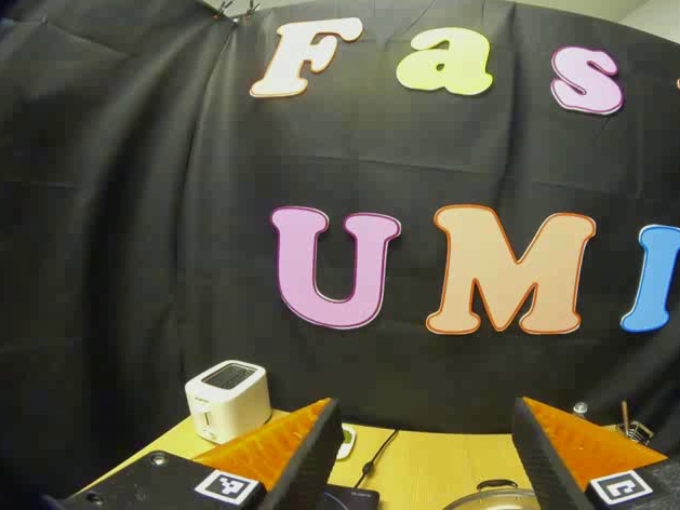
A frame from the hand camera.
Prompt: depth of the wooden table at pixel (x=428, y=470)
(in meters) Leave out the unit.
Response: 0.561

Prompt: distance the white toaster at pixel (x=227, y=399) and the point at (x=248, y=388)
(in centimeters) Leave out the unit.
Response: 7.4

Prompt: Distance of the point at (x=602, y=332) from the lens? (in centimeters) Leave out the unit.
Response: 57.2

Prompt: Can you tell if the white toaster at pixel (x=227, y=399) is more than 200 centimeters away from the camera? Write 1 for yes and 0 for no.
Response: 0

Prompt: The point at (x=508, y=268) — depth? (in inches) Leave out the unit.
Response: 24.0

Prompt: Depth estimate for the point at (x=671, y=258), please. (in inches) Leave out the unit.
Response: 19.8

